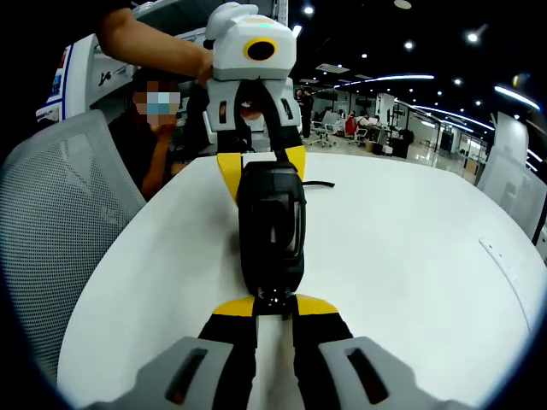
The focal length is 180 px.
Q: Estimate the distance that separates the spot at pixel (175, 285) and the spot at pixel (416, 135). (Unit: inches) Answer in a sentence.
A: A string stretched from the spot at pixel (175, 285) to the spot at pixel (416, 135) would measure 234.5 inches.
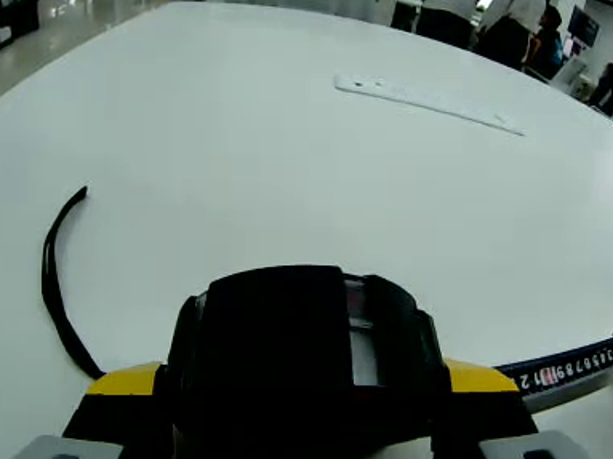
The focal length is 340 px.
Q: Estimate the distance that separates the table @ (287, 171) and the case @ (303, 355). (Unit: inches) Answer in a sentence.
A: A string stretched from the table @ (287, 171) to the case @ (303, 355) would measure 7.4 inches.
